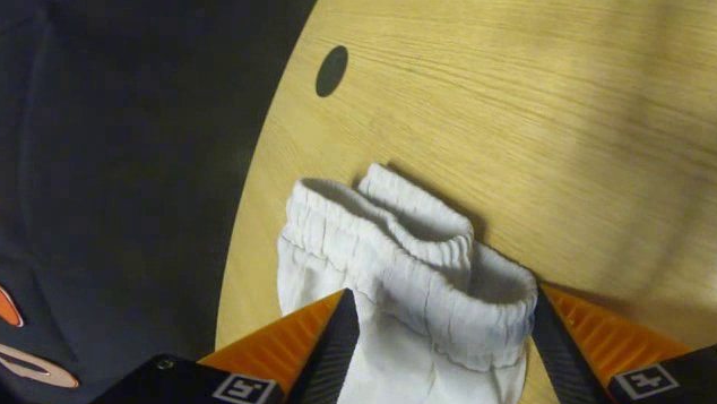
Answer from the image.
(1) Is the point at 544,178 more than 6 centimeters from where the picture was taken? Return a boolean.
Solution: True
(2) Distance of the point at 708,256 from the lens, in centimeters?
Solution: 7 centimeters.
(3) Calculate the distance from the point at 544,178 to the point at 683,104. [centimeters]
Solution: 6 centimeters.
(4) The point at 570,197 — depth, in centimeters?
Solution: 12 centimeters.
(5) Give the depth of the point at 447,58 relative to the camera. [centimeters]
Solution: 18 centimeters.
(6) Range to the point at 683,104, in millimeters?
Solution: 81 millimeters.
